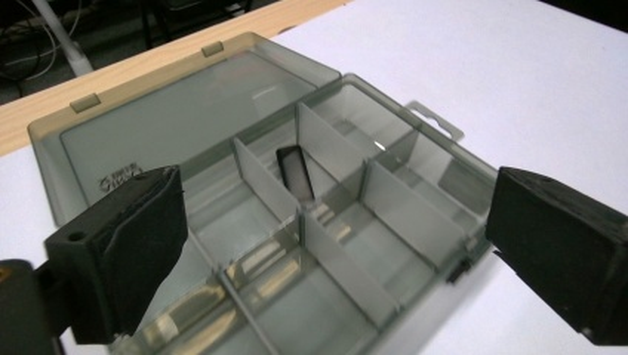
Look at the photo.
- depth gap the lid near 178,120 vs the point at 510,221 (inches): 6.4
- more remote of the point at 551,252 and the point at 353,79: point at 353,79
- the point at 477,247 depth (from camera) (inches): 6.2
